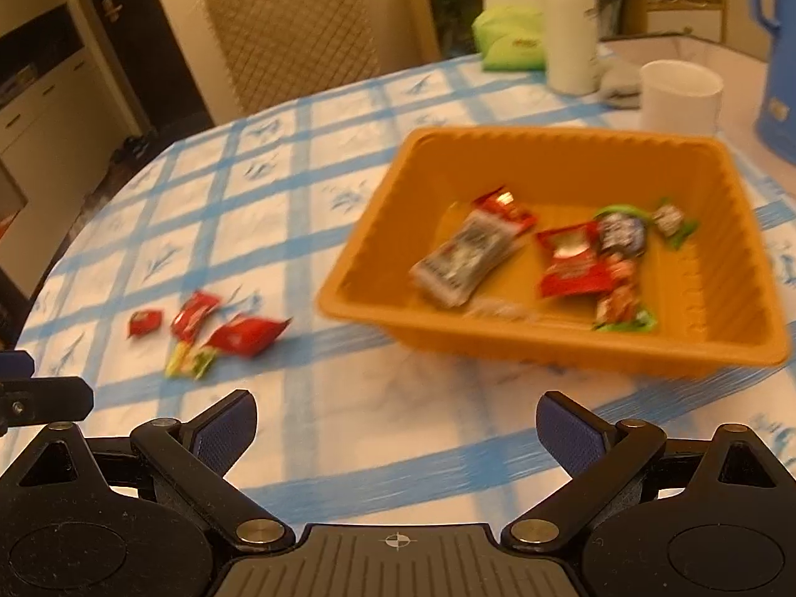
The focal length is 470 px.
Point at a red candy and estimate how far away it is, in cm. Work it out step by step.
Pixel: (246, 335)
Opposite edges: (246, 357), (249, 317)
Size in the image = √((249 - 246)² + (357 - 317)²) = 40 px
Actual size ≈ 3.0 cm
Distance = focal length × actual size / size in the image = 470 × 3.0 / 40 = 35.2 cm
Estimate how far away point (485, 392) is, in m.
0.28
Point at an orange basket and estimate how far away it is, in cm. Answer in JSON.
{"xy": [712, 295], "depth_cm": 27.2}
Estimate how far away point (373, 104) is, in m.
0.62
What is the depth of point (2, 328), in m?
1.66
